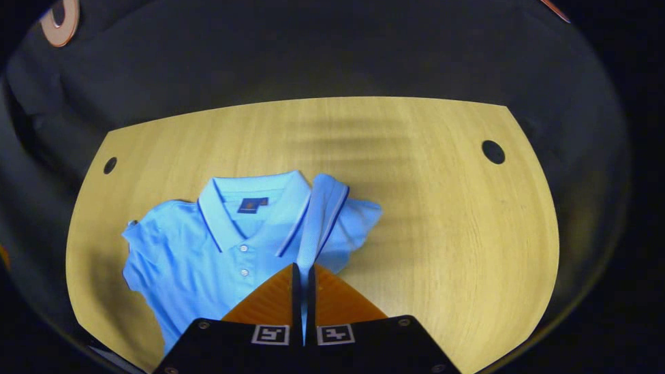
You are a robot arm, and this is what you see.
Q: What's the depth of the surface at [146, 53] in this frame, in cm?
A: 19.4 centimetres
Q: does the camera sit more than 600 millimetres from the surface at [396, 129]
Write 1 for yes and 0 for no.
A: 0
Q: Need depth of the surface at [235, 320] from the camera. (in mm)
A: 72 millimetres
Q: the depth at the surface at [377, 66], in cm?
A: 31.5 centimetres
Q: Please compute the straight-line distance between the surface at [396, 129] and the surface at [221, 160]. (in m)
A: 0.309 metres
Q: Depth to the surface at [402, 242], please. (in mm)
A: 268 millimetres
